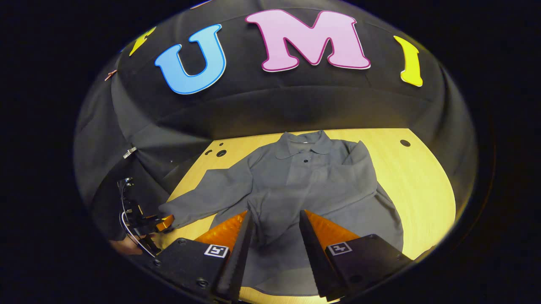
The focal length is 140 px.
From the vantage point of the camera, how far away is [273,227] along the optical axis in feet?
0.83

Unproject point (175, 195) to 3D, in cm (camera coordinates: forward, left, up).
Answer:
(43.1, 38.9, -18.3)

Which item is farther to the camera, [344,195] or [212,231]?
[344,195]

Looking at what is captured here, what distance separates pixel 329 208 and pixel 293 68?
1.494 ft

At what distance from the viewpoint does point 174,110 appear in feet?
1.62

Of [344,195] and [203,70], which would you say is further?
[203,70]

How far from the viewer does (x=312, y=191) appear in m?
0.30

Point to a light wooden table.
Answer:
(418, 177)

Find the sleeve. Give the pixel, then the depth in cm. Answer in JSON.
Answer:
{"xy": [203, 198], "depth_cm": 37.8}

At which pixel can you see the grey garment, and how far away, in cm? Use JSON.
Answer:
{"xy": [312, 185], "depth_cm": 31.8}

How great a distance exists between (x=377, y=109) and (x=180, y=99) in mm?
844

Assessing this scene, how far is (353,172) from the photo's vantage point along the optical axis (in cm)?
31.2

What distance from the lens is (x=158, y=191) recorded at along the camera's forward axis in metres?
0.63

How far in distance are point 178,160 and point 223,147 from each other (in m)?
0.30

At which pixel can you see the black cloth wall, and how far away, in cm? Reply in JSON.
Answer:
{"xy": [295, 105], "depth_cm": 47.3}

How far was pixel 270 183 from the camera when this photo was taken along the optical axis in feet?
1.29

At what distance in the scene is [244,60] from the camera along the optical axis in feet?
1.07

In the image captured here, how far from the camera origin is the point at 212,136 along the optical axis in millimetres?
669

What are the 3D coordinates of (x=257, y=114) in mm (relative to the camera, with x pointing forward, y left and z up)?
(524, 55, 190)

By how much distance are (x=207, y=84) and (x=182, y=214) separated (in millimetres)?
498

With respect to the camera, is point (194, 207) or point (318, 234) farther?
point (194, 207)
